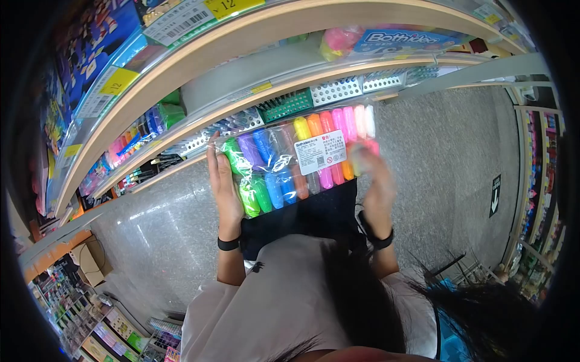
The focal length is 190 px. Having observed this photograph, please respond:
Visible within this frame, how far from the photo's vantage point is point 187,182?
72.9cm

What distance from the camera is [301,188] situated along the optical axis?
0.981 feet

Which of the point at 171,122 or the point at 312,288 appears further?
the point at 171,122

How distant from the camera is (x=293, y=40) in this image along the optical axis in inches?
11.12

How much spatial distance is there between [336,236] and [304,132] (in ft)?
0.87

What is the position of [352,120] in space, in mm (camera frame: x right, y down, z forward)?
(110, -101, 295)

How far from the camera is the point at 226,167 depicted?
0.863 ft

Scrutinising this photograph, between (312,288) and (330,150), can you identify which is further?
(330,150)

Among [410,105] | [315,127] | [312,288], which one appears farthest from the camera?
[410,105]

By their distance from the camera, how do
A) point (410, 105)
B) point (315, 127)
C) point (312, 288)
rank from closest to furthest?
point (312, 288) → point (315, 127) → point (410, 105)

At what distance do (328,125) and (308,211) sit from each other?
192mm

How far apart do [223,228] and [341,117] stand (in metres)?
0.27

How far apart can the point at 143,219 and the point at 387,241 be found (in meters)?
1.12

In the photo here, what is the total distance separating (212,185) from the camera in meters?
0.28

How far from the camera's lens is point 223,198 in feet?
0.90

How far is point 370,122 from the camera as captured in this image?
30.3 centimetres

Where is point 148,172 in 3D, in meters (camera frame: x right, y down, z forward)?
(-0.531, -0.024, 0.558)

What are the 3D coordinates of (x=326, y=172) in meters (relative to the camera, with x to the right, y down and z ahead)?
(0.064, -0.011, 0.309)

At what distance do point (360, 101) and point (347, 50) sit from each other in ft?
0.95

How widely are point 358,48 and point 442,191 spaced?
83.2 cm

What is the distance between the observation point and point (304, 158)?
27.7 cm

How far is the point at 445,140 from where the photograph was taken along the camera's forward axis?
0.61 meters

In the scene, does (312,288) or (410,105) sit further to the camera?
(410,105)
